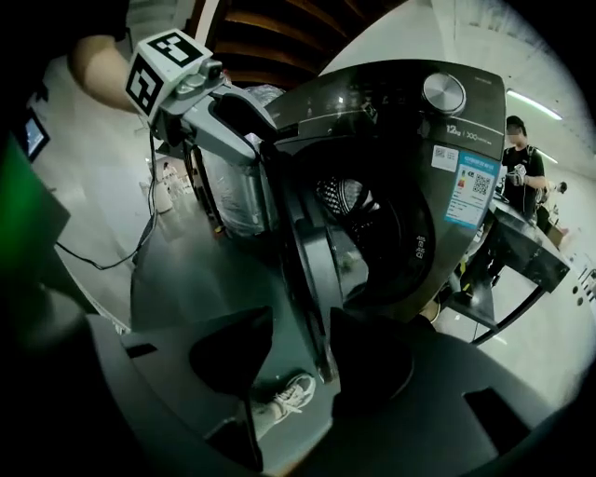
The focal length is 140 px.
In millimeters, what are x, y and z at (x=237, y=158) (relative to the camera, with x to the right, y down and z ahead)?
(-74, -94, 144)

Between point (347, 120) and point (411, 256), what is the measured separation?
29.8 centimetres

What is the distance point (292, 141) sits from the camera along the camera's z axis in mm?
324

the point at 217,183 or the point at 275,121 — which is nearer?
the point at 275,121

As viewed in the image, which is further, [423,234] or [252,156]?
[423,234]

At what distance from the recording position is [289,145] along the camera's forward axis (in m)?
0.342

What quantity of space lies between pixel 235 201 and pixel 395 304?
3.100 ft

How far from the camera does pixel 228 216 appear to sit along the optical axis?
980 mm

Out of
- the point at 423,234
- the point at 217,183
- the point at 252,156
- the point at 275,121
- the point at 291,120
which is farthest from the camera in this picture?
the point at 217,183

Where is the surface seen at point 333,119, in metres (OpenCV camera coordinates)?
(0.065, -0.230, 0.219)

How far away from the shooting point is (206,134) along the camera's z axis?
117 millimetres

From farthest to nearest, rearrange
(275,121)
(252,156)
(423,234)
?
(275,121), (423,234), (252,156)

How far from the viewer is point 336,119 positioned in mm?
215

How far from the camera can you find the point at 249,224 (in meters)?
0.867

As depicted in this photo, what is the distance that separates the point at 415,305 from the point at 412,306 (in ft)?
0.042

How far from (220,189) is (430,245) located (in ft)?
3.678

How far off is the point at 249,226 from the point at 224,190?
305 millimetres

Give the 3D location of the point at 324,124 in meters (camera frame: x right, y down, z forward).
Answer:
(0.050, -0.234, 0.238)

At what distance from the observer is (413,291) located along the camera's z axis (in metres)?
0.277

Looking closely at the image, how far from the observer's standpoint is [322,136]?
0.257 meters

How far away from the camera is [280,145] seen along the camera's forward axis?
1.198ft

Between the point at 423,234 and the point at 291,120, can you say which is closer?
the point at 423,234

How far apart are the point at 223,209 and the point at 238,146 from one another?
99.1 cm
